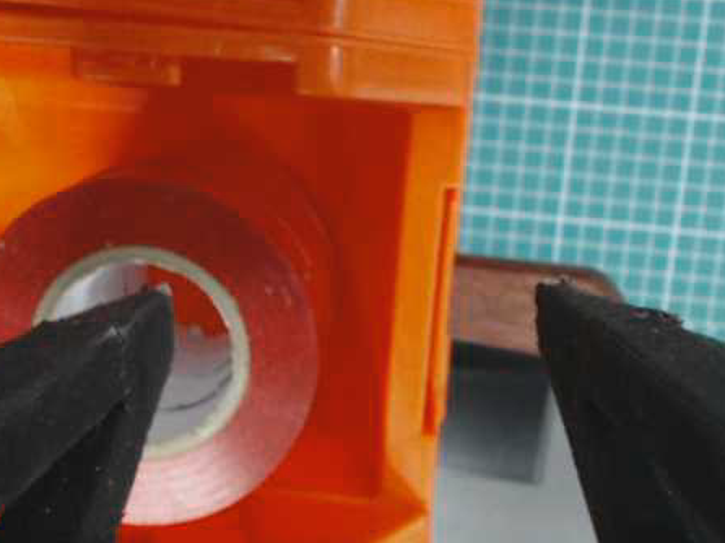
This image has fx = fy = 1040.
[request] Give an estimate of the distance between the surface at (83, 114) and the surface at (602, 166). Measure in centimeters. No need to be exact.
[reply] About 27cm.
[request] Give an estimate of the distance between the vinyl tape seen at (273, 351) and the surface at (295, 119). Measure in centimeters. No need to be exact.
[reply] About 8cm.
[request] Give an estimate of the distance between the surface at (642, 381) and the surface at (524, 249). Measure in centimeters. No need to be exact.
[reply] About 35cm.
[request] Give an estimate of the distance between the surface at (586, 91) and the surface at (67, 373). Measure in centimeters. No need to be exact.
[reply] About 36cm.
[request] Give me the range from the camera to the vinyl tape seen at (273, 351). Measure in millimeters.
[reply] About 171mm.
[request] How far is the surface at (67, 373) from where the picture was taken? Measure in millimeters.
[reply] About 115mm.
